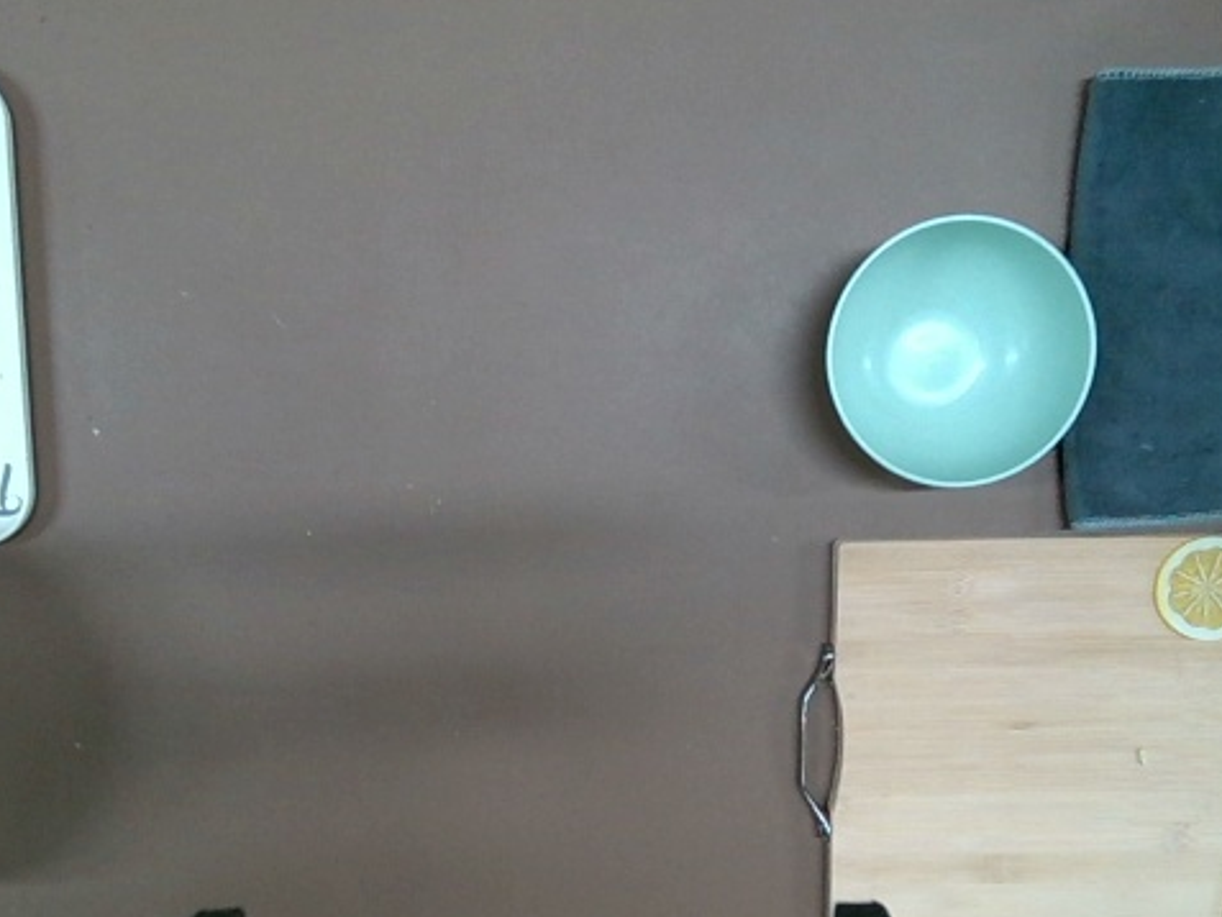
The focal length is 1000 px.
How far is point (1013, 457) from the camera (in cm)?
50.3
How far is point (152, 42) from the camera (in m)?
0.53
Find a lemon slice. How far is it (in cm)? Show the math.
Location: (1210, 580)
Edge pixels: (1210, 536), (1210, 639)
Span in pixels = 639 - 536 = 103 px
Actual span ~ 5.7 cm
Depth = focal length * actual span / span in pixels = 1000 * 5.7 / 103 = 55.3 cm
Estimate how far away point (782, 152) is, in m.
0.53
